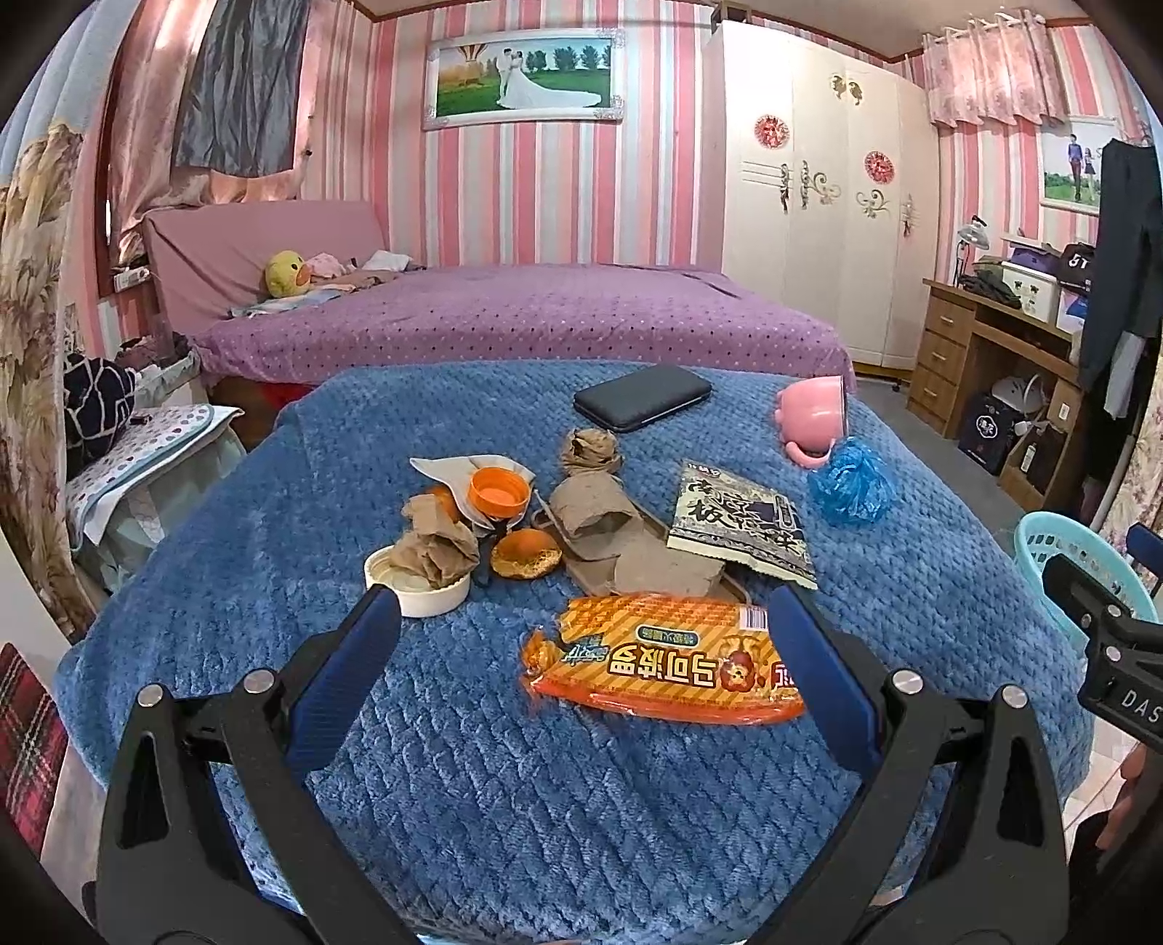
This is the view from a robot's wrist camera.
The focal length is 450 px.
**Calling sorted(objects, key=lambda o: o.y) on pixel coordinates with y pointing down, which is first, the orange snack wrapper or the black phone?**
the black phone

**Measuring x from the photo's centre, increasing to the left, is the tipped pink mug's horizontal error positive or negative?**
negative

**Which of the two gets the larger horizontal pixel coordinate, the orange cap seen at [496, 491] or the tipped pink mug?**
the tipped pink mug

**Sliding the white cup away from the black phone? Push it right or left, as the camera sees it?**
left

